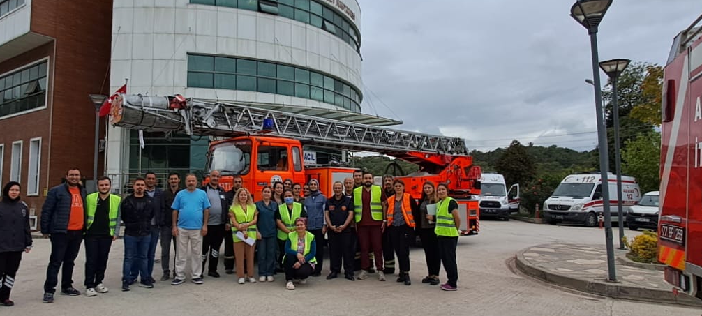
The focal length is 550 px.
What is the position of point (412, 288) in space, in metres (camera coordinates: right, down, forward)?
(0.95, 2.04, 8.72)

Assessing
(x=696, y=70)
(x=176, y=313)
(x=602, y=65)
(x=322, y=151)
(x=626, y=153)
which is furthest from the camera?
(x=626, y=153)

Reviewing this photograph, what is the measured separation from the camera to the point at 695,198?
4.05m

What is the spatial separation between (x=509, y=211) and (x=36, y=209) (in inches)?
875

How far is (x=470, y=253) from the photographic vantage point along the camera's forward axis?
13509mm

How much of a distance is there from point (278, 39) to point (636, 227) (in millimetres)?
17421

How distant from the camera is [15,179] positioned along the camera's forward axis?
26060 millimetres

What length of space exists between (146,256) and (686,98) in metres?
7.39

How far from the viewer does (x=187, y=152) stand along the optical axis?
23491 millimetres

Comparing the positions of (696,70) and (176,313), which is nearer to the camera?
(696,70)

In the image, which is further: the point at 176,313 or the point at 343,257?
the point at 343,257

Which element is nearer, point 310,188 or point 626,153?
point 310,188

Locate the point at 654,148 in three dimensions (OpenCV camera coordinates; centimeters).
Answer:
(1622, -52, 3059)

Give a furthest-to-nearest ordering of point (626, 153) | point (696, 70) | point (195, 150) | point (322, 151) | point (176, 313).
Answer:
point (626, 153) → point (195, 150) → point (322, 151) → point (176, 313) → point (696, 70)

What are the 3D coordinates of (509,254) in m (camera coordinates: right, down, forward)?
(3.74, 2.30, 13.37)

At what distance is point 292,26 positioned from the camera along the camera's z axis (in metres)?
25.8

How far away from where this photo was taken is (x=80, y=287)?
8482mm

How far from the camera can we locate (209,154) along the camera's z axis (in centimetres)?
1221

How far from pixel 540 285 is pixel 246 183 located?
570 centimetres

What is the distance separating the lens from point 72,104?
80.4ft

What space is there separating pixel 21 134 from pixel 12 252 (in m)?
21.8

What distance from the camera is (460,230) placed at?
13931mm

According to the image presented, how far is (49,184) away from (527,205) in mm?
23394
